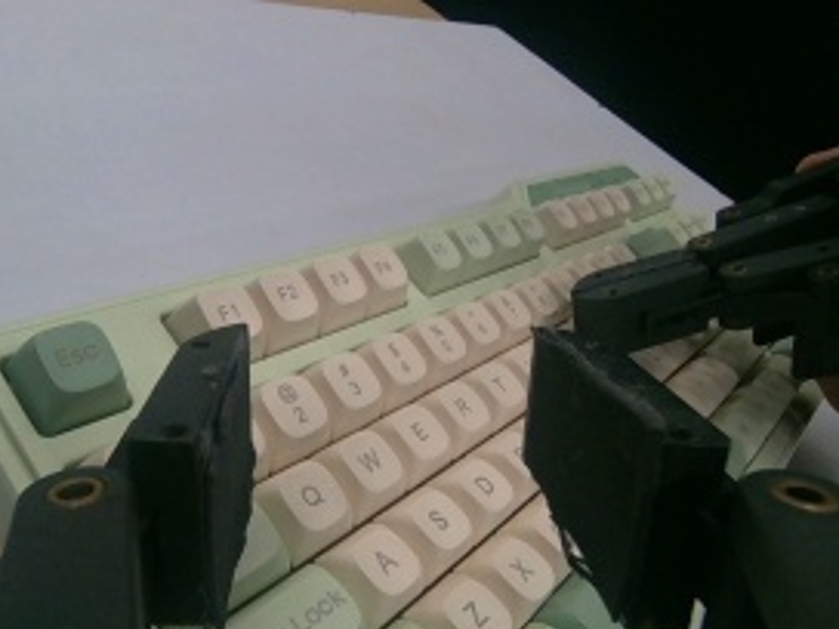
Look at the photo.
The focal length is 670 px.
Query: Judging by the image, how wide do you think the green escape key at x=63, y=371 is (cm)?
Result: Best guess: 1.9cm.
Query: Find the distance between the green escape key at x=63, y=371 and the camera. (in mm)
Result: Around 125mm.
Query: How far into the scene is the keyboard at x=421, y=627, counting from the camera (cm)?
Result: That's 12.8cm.
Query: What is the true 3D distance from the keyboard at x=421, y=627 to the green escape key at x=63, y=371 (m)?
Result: Just about 0.083m.
